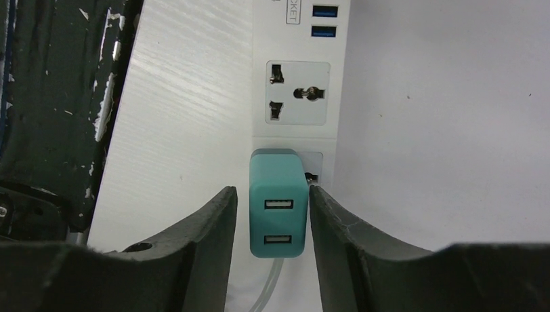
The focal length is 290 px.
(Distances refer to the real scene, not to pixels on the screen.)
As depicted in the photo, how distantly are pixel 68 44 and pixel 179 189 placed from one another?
0.112 metres

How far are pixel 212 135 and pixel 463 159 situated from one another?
0.573 ft

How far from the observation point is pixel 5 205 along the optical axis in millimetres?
204

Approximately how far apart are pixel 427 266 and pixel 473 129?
0.196 meters

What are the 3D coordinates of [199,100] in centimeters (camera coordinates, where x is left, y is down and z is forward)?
(4.9, -3.6, 18.9)

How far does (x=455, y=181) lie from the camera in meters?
0.209

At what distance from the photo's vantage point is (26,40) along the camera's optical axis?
17.5cm

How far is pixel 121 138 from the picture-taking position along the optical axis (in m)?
0.196

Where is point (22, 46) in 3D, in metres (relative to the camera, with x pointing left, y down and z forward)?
(0.152, -0.066, 0.175)

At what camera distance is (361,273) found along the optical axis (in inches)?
2.36

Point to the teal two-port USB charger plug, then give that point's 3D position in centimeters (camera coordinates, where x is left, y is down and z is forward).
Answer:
(278, 201), at (-0.2, 1.9, 12.6)

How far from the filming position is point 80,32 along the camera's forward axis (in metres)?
0.174

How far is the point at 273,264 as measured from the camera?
230 millimetres

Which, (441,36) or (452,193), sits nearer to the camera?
(441,36)

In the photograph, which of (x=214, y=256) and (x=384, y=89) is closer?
(x=214, y=256)

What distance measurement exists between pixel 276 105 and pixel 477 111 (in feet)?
0.450

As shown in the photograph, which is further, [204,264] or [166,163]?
[166,163]

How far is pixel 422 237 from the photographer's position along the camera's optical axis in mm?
223
